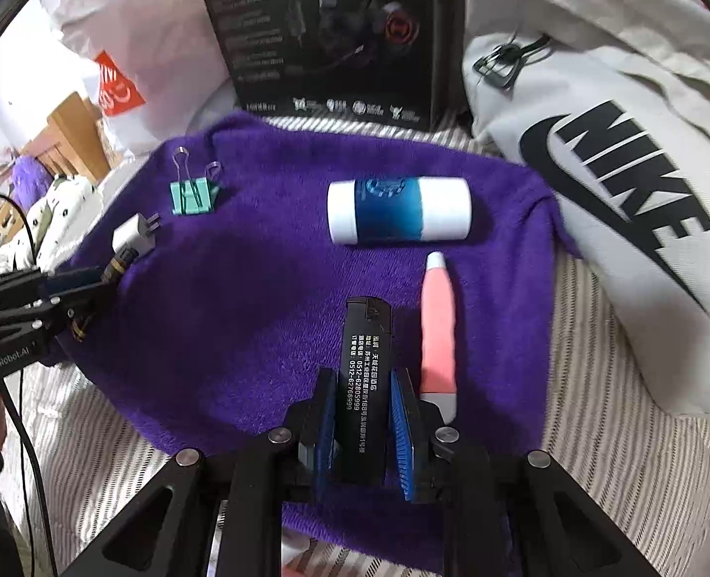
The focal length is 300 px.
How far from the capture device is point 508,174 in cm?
15.2

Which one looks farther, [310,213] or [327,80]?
[327,80]

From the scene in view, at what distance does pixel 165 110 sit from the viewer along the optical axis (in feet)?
0.77

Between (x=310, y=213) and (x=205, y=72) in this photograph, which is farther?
(x=205, y=72)

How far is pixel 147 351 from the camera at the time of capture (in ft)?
0.53

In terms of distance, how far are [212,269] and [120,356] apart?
95 millimetres

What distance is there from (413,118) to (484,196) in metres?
0.12

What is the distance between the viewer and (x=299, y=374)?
145 millimetres

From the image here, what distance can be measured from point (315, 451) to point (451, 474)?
35mm

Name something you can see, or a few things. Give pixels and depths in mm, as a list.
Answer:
- towel [258,310]: 166 mm
- pink pen [438,329]: 136 mm
- black lighter [366,374]: 116 mm
- cylinder [398,211]: 150 mm

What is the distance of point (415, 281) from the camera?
16.2 cm

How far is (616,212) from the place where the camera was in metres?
0.10

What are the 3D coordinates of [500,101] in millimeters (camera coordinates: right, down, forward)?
(96, -128, 159)

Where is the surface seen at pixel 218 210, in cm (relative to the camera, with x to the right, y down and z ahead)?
(-10.5, -6.1, 21.1)

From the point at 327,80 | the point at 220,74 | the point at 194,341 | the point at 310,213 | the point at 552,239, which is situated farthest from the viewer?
the point at 220,74

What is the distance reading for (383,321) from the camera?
12.6 cm

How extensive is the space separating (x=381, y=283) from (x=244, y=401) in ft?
0.32

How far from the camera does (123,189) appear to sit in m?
0.21
